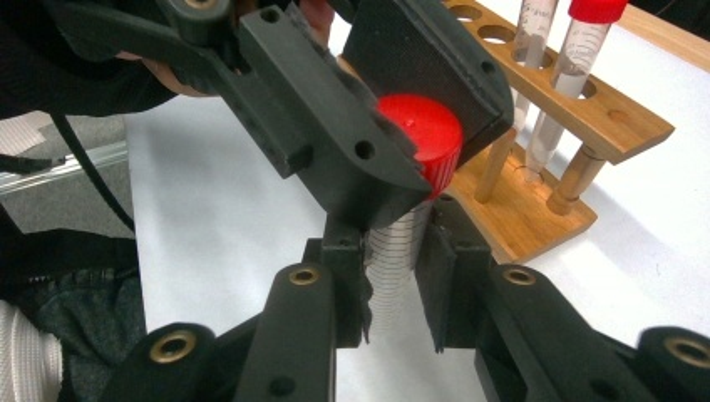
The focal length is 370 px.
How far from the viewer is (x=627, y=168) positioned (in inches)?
10.52

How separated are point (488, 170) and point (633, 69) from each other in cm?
25.2

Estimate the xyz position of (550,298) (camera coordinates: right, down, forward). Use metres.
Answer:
(0.034, 0.017, 0.064)

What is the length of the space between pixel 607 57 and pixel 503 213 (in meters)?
0.251

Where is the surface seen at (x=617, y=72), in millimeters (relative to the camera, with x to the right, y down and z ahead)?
(247, -120, 339)

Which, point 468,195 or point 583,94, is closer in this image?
point 583,94

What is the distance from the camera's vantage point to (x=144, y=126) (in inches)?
11.97

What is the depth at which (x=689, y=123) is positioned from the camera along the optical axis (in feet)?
0.966

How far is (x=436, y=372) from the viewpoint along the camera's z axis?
18.5 cm

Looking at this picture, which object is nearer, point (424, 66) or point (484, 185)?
point (424, 66)

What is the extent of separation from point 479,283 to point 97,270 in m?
0.320

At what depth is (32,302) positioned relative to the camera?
272 millimetres

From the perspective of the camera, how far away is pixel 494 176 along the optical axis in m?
0.212

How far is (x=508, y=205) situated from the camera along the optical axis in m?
0.230

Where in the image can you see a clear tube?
[399, 252]

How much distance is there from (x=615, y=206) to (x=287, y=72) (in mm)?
266

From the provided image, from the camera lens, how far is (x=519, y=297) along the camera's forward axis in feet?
0.211

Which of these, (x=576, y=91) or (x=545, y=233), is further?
(x=545, y=233)
